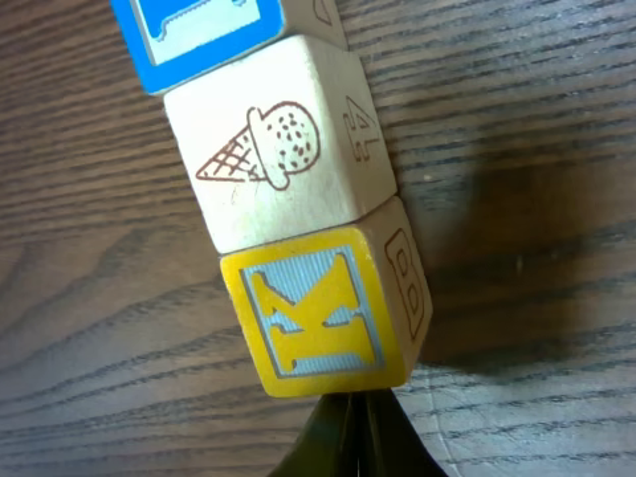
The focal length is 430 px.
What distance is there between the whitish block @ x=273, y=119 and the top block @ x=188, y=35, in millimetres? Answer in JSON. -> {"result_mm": 21}
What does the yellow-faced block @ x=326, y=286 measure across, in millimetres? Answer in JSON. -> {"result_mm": 40}
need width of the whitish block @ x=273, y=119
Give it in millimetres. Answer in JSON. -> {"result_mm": 40}
